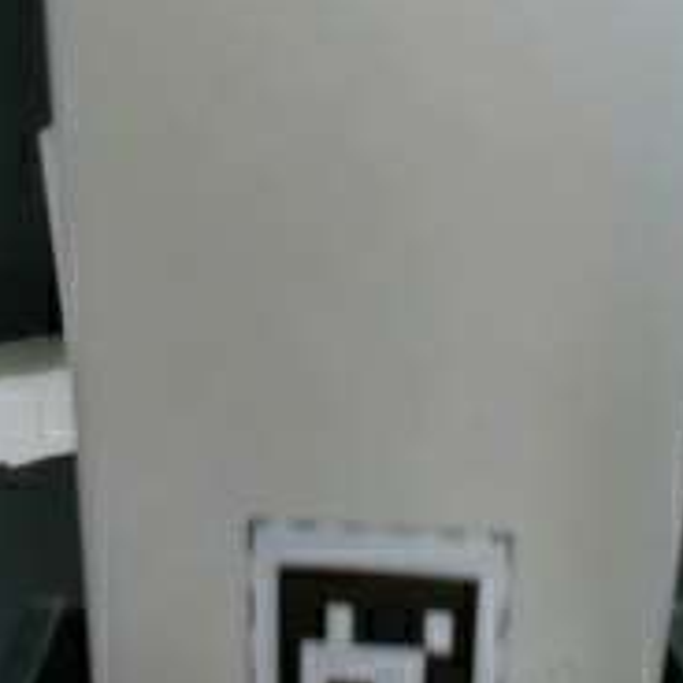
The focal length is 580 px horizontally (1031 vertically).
What is the distance between the camera and the spot at x=42, y=172?

9.6in

what is distance of the spot at x=16, y=417 to the camera

9.1in

Estimate depth: the spot at x=50, y=120.

9.5in

what depth is the spot at x=31, y=484 at

10.6in

Please determine how far apart the spot at x=42, y=172 and the spot at x=50, y=120 are.

0.5in

Estimate the camera's range to the spot at x=42, y=584.

10.9in

Please give distance of the spot at x=42, y=584 from the spot at x=31, y=484.

1.2in

